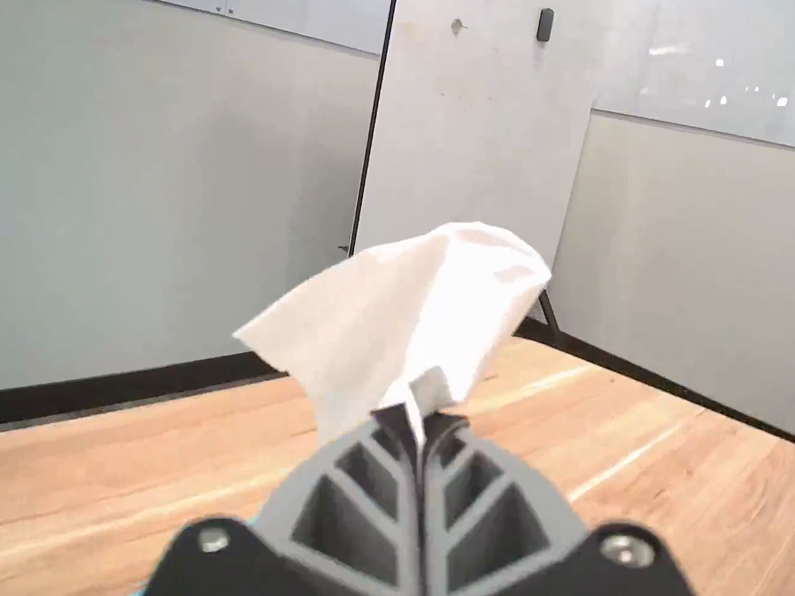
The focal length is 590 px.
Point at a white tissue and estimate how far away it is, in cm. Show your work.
Location: (405, 322)
Opposite edges: (310, 401), (516, 235)
Apparent size = √((516 − 310)² + (401 − 235)²) = 265 px
Actual size ≈ 6.8 cm
Distance = focal length × actual size / apparent size = 590 × 6.8 / 265 = 15.1 cm
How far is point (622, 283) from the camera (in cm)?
276.8
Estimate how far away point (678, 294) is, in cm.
258.5
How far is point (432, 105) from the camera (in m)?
2.026
